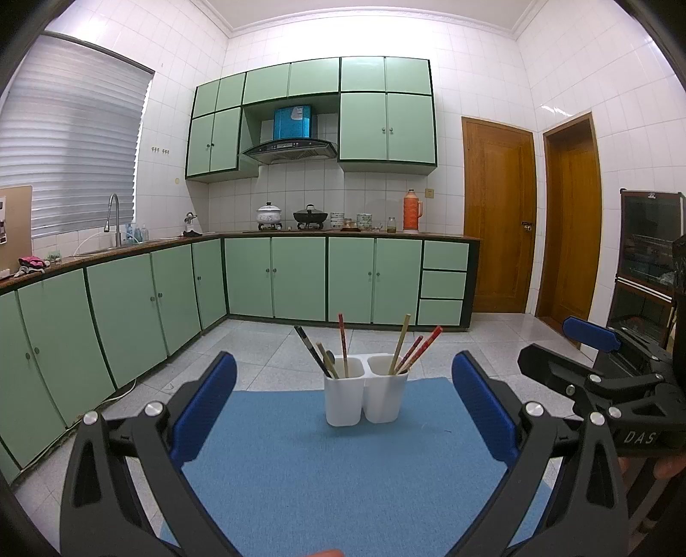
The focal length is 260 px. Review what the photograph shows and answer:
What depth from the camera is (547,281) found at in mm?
2230

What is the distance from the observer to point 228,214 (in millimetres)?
2631

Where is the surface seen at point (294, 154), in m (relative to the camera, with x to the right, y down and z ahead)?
(-0.458, -1.156, 2.178)

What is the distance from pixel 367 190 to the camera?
7.956 ft

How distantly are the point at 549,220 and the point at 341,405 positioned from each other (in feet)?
9.31

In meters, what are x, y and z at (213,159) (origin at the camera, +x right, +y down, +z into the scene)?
(-1.238, -1.154, 2.075)

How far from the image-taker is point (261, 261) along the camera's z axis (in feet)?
7.00

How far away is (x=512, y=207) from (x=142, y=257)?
10.392ft

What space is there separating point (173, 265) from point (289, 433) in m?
1.55

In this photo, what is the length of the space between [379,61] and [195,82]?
1929 mm

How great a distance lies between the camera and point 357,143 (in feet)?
6.27

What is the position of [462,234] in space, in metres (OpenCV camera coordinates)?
(1.159, -0.464, 2.403)

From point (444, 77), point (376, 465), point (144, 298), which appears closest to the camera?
point (376, 465)

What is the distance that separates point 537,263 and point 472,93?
1972mm

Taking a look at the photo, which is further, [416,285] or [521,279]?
[521,279]

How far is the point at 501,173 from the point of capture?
2.21 meters

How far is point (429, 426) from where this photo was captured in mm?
443

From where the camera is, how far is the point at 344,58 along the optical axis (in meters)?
1.72

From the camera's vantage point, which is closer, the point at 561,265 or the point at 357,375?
the point at 357,375

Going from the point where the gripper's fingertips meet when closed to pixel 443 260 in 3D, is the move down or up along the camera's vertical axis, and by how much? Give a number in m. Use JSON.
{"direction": "up", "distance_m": 0.199}

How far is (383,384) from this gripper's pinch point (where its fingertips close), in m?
0.34

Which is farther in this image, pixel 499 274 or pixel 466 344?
pixel 499 274

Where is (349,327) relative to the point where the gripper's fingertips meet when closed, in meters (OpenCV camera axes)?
(0.035, 0.347, 2.041)

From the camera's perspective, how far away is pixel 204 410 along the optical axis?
0.08m

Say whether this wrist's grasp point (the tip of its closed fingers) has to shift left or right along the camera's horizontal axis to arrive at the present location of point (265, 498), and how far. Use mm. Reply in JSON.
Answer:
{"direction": "left", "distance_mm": 117}

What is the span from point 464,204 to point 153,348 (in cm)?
284.6

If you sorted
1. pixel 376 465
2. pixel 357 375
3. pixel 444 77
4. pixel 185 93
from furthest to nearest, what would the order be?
pixel 444 77 > pixel 185 93 > pixel 357 375 > pixel 376 465
